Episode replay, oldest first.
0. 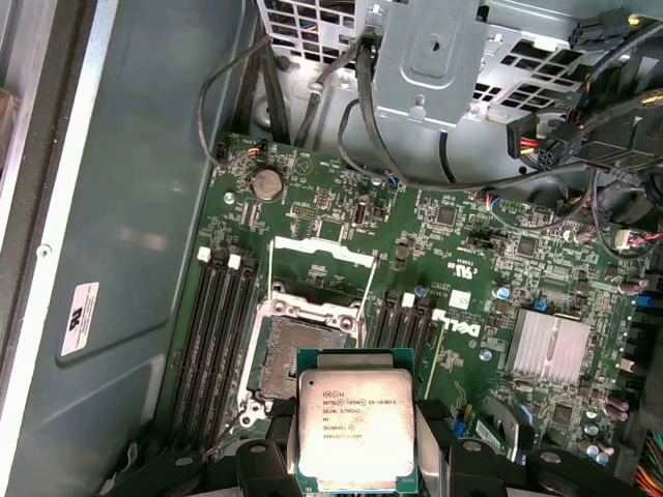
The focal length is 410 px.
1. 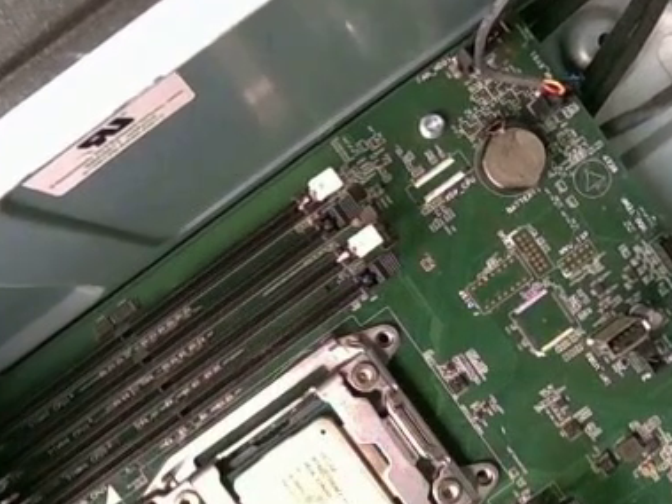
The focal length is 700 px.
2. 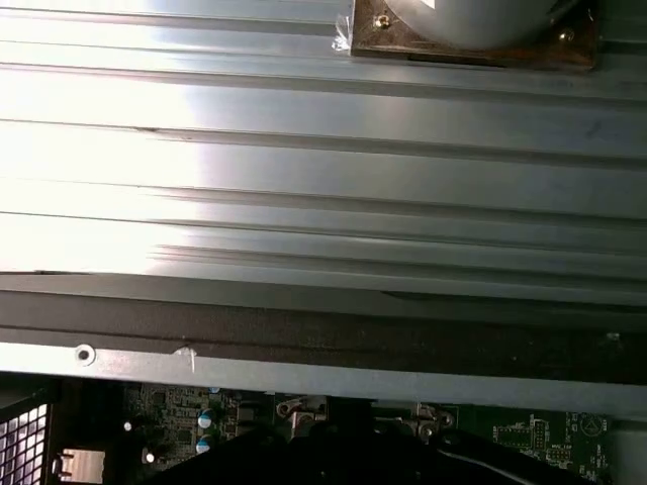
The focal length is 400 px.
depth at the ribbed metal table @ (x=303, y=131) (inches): 10.5
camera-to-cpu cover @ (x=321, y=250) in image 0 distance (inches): 11.0
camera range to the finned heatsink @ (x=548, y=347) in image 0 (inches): 10.5
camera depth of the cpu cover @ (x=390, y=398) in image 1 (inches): 8.6
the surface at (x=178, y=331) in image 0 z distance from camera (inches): 11.1
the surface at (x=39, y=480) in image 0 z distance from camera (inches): 7.0
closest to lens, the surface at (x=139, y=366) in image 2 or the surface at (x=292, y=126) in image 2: surface at (x=139, y=366) in image 2
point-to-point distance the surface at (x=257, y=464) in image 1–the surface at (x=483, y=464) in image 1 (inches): 2.9
